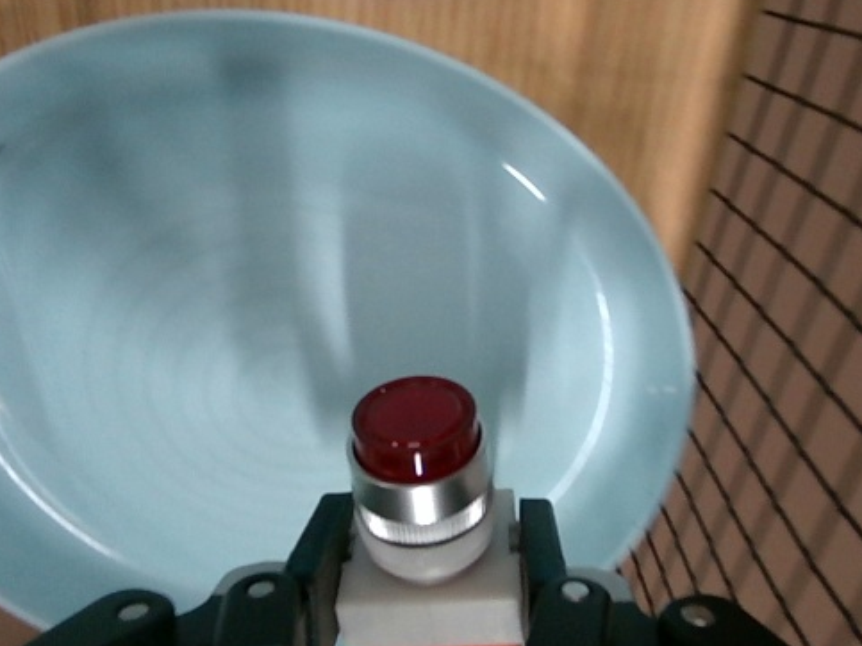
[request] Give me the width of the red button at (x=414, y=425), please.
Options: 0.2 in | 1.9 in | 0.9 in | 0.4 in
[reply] 0.9 in
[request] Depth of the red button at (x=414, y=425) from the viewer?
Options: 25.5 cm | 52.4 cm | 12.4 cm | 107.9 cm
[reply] 12.4 cm
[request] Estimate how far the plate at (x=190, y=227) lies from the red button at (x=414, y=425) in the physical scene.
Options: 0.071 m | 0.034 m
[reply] 0.071 m
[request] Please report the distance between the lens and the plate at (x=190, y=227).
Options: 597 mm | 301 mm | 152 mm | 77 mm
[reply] 152 mm
